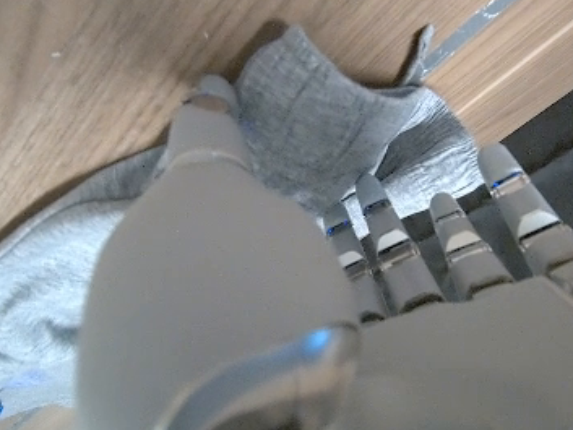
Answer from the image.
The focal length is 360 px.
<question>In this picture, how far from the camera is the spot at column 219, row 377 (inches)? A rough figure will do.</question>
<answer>2 inches from the camera.</answer>
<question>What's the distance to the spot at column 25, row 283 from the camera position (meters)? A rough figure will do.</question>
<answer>Maybe 0.18 meters.</answer>
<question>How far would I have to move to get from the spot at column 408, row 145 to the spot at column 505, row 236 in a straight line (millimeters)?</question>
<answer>Best guess: 249 millimeters.</answer>
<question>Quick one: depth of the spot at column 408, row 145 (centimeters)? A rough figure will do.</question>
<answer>23 centimeters or so.</answer>
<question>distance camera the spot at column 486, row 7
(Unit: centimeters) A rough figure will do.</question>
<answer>Maybe 18 centimeters.</answer>
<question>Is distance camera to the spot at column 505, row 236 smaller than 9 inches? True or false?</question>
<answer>False</answer>
